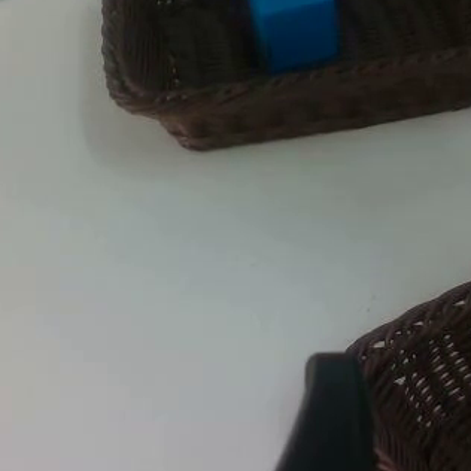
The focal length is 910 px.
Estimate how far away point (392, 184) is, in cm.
56.6
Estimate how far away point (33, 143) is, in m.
0.623
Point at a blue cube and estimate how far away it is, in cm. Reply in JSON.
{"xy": [294, 14], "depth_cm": 58.5}
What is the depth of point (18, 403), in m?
0.493
